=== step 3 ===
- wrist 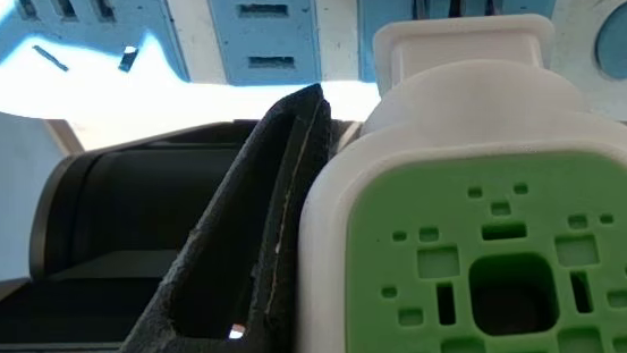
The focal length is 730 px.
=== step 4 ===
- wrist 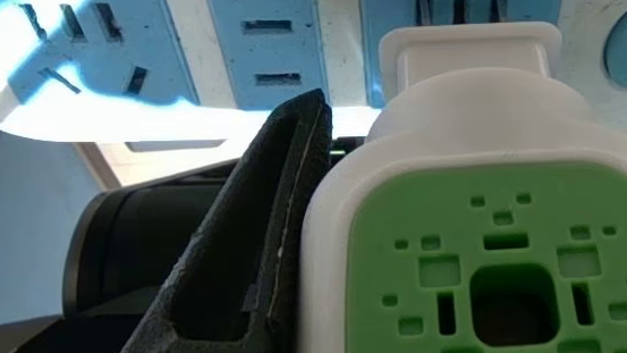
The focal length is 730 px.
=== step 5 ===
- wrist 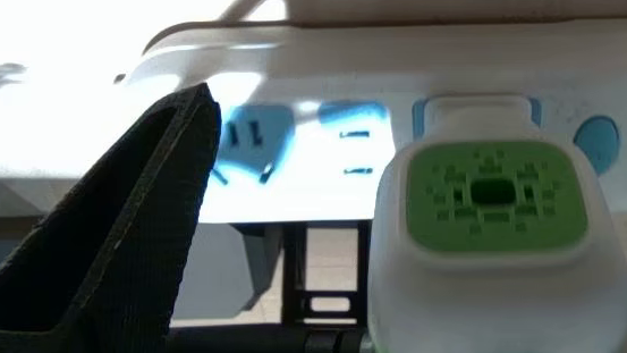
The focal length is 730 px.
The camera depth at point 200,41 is 0.22m.
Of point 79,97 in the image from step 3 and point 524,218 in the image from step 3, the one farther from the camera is point 79,97 in the image from step 3.
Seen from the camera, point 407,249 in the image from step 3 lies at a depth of 0.09m.
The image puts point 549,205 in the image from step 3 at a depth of 0.09m.
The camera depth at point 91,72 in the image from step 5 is 0.24m.
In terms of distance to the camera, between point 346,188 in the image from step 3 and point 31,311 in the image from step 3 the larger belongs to point 31,311 in the image from step 3.
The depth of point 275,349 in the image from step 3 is 0.09m.
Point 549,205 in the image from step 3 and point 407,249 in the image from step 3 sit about 0.02m from each other.
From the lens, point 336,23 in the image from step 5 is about 0.22m away.
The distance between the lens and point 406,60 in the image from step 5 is 0.21m.
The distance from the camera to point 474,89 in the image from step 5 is 0.20m.
